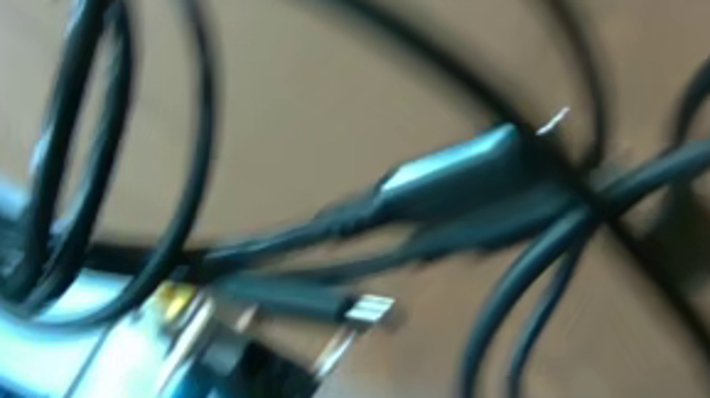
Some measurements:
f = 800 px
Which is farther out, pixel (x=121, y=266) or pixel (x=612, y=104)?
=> pixel (x=612, y=104)
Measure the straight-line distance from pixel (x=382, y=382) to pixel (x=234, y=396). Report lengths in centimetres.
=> 297 cm
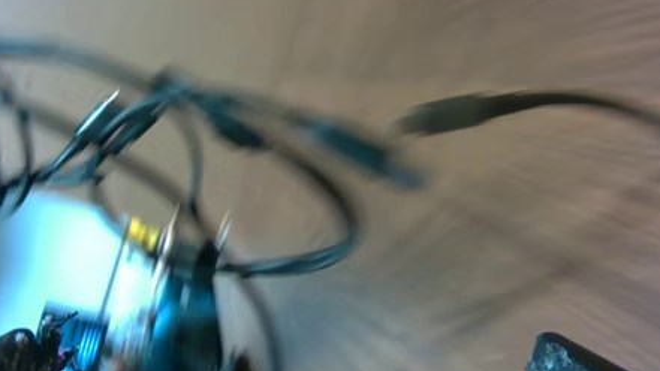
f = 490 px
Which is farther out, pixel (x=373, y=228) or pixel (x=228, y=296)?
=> pixel (x=228, y=296)
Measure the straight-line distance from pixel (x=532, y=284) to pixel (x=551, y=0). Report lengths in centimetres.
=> 16 cm
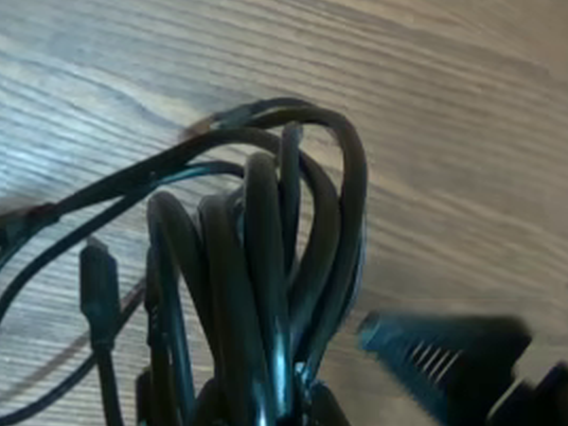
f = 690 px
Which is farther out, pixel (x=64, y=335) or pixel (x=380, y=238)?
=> pixel (x=380, y=238)
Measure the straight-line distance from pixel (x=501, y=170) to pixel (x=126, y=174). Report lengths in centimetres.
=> 28 cm
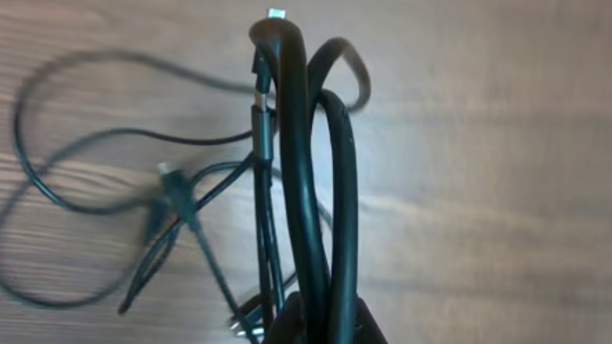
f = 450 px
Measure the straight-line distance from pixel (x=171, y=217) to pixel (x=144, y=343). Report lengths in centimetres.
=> 10 cm
